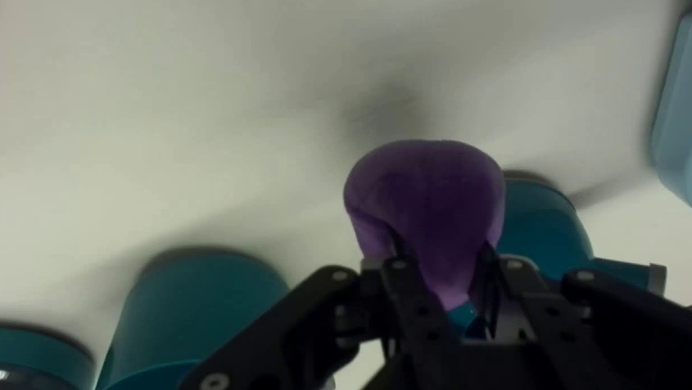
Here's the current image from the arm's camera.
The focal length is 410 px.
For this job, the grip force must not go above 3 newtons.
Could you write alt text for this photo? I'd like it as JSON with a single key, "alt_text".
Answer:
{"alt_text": "A black gripper holds a soft purple object above a white surface with teal cup-like objects around it."}
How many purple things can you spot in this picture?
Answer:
Just one
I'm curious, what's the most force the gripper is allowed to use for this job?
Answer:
3 newtons
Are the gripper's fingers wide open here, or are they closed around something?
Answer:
Closed around something
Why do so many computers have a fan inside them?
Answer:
The fan moves air over the hot parts so they don't overheat.
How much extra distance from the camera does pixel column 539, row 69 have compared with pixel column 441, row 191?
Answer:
69 mm.
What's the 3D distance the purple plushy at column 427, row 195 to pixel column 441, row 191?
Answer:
6 mm.
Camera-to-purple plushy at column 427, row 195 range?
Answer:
149 mm.
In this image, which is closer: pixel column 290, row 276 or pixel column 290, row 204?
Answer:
Pixel column 290, row 204.
